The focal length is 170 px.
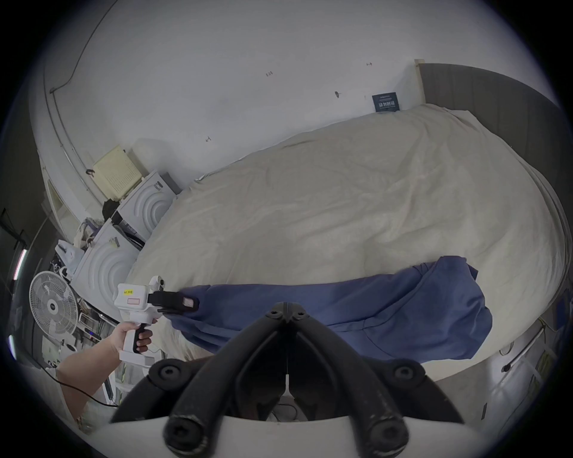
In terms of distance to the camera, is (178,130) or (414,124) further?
(178,130)

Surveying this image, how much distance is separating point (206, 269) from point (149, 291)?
177 millimetres

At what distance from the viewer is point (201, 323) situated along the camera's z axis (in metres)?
0.299

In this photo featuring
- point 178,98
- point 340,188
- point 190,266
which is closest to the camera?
point 340,188

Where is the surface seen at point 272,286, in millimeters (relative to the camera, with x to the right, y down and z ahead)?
(-28, 112, 321)

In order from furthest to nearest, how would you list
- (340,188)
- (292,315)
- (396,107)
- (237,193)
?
1. (396,107)
2. (237,193)
3. (340,188)
4. (292,315)

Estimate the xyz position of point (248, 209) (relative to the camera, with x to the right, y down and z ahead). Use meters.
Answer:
(-0.125, -0.065, 0.553)

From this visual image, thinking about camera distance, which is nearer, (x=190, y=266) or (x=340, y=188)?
(x=340, y=188)

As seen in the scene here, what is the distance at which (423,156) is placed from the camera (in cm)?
36.4

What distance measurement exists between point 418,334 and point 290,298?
217 mm

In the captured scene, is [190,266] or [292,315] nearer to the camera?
[292,315]

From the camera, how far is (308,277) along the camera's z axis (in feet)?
1.011

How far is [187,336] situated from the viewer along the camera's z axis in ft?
0.978

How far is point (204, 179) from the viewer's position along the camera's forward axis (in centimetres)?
116.8

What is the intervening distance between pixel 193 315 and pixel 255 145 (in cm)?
115.1

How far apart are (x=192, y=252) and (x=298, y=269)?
16.30 inches

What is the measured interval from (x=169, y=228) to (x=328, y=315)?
94.7 cm

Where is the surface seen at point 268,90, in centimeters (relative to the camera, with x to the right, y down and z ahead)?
(-11.1, -88.1, 83.7)

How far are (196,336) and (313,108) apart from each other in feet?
4.052

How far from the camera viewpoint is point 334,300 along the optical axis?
25.2 centimetres

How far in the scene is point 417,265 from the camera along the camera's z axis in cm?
22.3

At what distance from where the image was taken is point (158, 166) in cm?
131.7

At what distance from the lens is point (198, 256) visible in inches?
19.88
